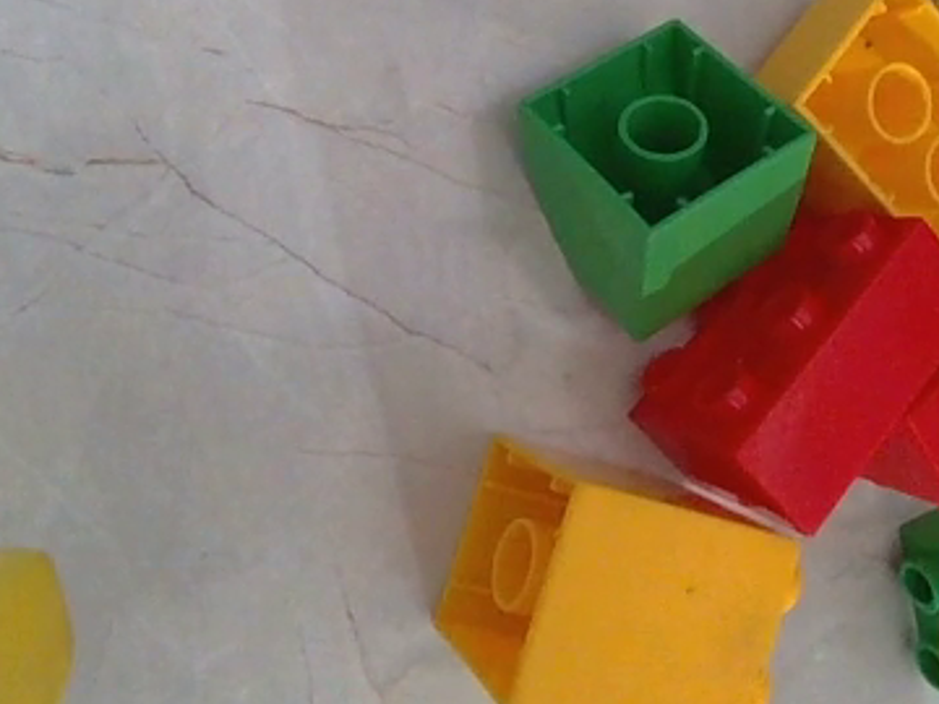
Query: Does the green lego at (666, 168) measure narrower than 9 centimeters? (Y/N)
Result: Y
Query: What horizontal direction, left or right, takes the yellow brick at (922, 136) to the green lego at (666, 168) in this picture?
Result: Left
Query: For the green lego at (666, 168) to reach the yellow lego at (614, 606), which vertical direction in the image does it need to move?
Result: Down
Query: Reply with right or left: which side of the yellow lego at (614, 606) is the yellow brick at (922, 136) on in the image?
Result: Right
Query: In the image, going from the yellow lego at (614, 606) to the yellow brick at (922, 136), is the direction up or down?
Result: Up
